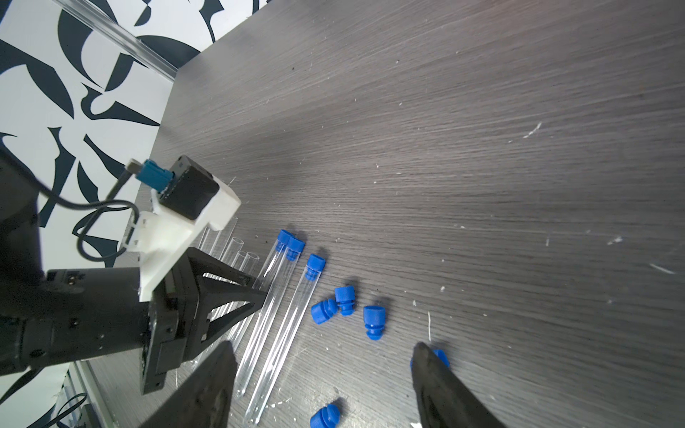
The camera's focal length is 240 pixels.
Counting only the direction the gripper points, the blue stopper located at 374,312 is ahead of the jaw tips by 0.064m.
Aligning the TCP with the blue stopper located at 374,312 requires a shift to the right.
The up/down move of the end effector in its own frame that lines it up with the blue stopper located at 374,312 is 0.049m down.
